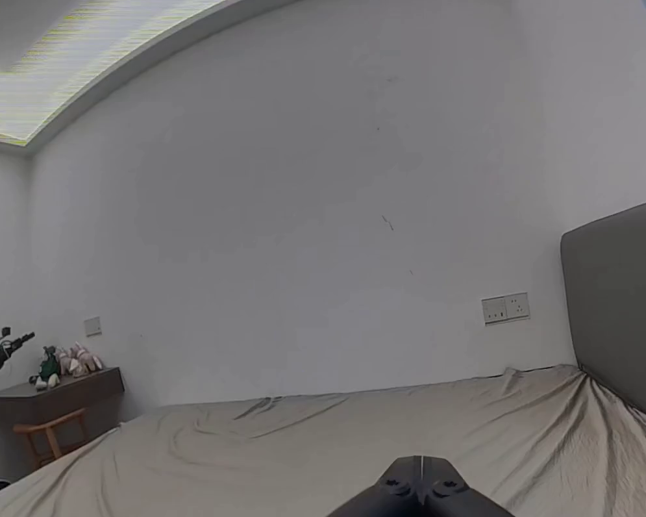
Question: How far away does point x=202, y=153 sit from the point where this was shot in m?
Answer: 1.7 metres.

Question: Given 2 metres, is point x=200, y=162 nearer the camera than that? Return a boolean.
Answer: True

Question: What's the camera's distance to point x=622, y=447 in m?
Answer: 0.5 metres.

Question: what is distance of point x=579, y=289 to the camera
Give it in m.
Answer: 1.0 metres.

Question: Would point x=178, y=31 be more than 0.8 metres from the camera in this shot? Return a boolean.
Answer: True

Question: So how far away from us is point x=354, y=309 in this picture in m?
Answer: 1.5 metres.

